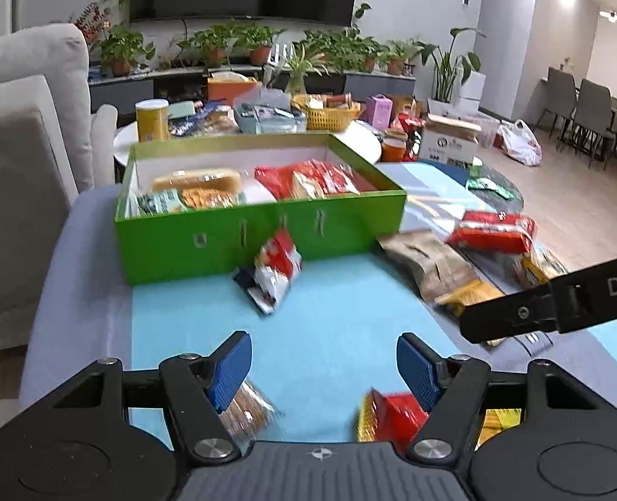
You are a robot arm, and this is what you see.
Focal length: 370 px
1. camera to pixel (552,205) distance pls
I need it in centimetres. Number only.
198.6
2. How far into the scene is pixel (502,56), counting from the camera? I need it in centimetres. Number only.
343.9
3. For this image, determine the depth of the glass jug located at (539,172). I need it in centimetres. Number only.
not visible
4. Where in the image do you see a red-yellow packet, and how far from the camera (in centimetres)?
(389,418), 19.3 centimeters
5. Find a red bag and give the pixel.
(492,229)
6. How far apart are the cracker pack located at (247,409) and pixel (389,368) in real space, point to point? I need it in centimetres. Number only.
11.3
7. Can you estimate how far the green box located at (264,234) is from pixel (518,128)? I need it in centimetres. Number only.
303.9
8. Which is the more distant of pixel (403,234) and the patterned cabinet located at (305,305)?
patterned cabinet not found
